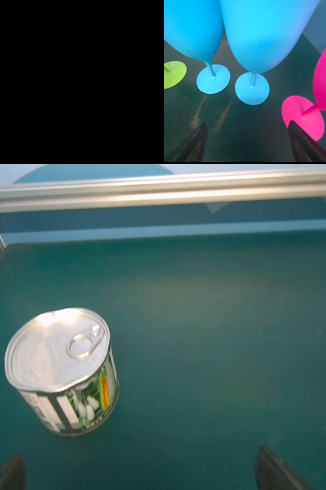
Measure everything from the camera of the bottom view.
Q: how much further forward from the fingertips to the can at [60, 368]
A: About 58 mm.
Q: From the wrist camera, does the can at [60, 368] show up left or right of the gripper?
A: Left.
